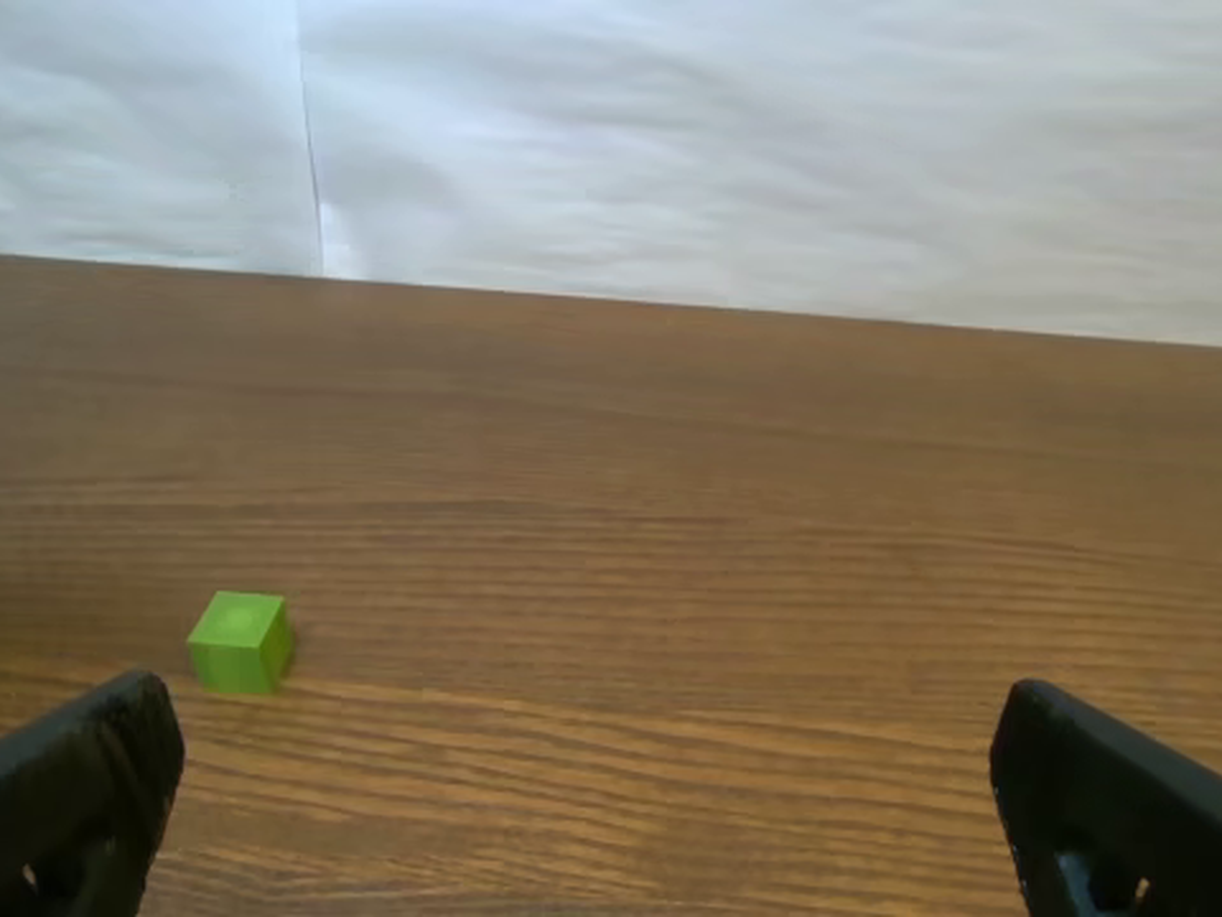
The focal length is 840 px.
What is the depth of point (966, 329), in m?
0.620
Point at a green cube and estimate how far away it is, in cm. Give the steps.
Position in the image: (243, 632)
Edge pixels: (189, 641), (291, 641)
Span in pixels = 291 - 189 = 102 px
Physical span ≈ 3.5 cm
Distance = focal length · physical span / span in pixels = 840 · 3.5 / 102 = 28.8 cm
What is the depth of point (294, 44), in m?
0.550
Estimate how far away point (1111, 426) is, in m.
0.512
